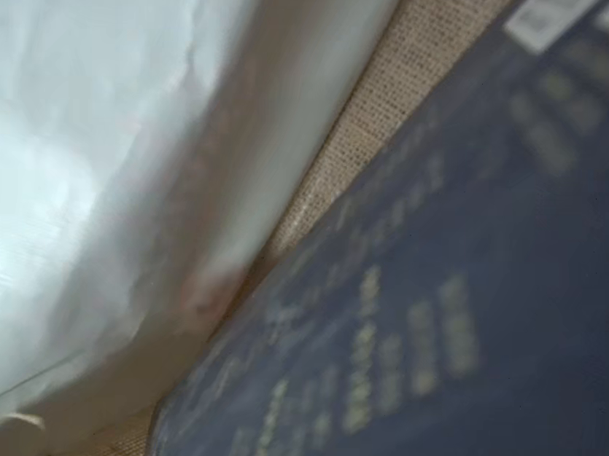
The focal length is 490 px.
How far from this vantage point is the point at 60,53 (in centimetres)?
9.2

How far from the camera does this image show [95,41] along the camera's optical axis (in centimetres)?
9.3

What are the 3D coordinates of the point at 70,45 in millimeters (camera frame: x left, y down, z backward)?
(45, -34, -92)

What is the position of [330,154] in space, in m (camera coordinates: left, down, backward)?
(-0.006, -0.020, -0.164)

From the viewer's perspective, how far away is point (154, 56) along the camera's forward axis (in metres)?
0.10

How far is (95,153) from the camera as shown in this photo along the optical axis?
0.10 m

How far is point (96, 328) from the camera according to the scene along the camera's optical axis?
130 mm

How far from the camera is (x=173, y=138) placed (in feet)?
0.35

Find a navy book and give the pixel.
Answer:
(523, 396)

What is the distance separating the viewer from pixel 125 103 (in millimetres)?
100

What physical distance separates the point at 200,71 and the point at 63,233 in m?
0.05

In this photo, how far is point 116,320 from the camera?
134mm
